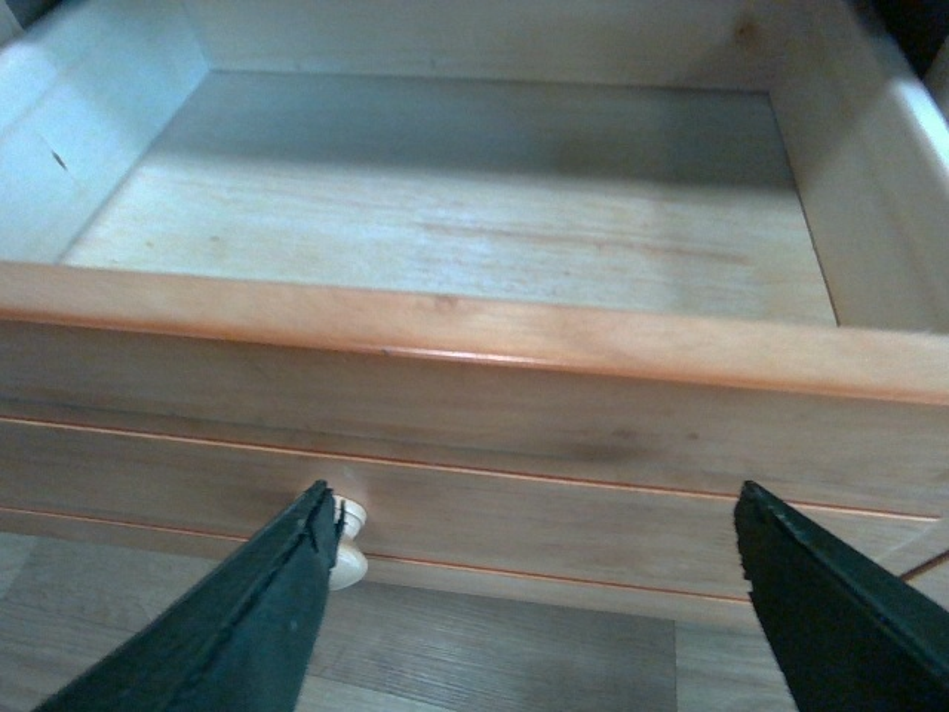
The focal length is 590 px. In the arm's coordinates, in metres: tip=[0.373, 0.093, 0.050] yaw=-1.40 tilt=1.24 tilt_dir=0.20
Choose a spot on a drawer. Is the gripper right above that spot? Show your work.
Drawer: pixel (601, 263)
Going straight down, the gripper lands at: (521, 648)
Error right in the image ≈ 0.040 m
Error up in the image ≈ 0.151 m
Image right, in the arm's axes = (cos(yaw), sin(yaw)) = (cos(-1.40), sin(-1.40)) = (0.170, -0.985)
Image up, in the arm's axes = (-sin(yaw), cos(yaw)) = (0.985, 0.170)
Move = error right × image right + error up × image up = 0.040 × (0.170, -0.985) + 0.151 × (0.985, 0.170) = (0.156, -0.014) m
Goal = tip + move = (0.373, 0.093) + (0.156, -0.014) = (0.529, 0.079) m
Distance to move = √(0.156² + (-0.014)²) = 0.157 m
Lined up (within 0.02 m)? 0.157 ≥ 0.02, so no
